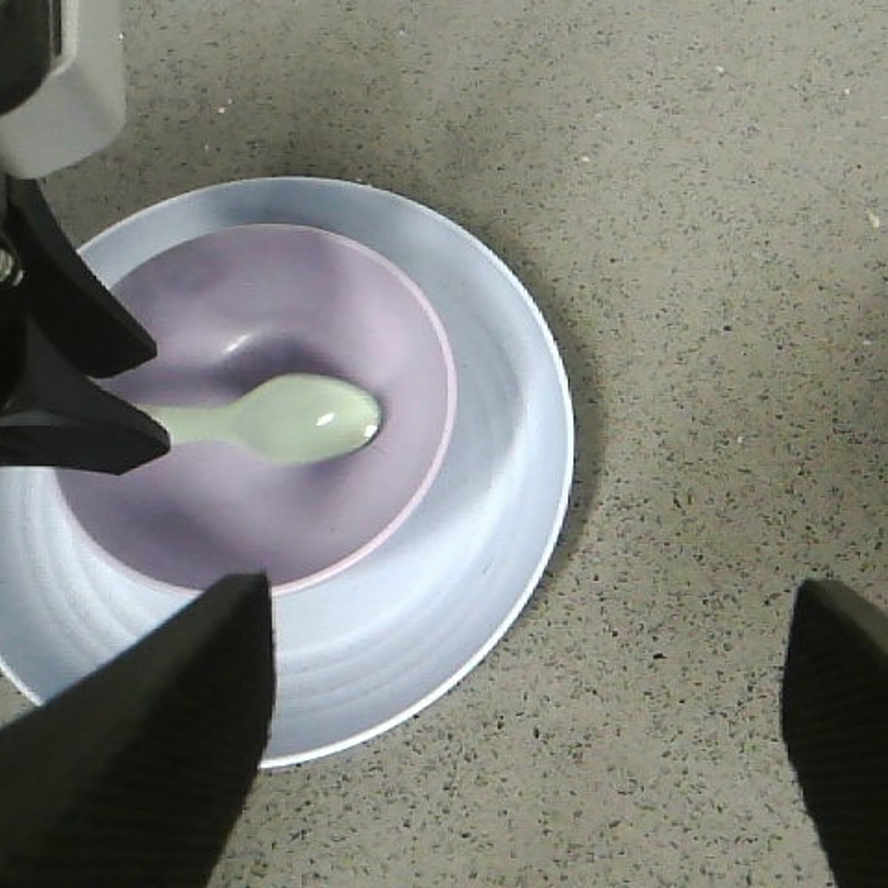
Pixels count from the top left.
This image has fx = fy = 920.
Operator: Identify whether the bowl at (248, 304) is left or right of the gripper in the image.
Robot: Left
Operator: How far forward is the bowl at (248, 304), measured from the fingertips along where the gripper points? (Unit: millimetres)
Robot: Approximately 235 millimetres
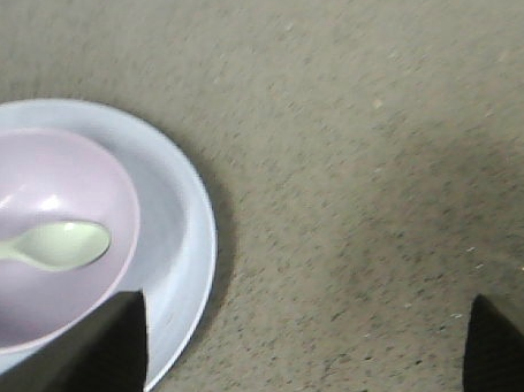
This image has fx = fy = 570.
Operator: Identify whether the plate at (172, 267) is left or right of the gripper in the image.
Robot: Left
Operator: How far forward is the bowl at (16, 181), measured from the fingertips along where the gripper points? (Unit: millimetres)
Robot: Approximately 241 millimetres
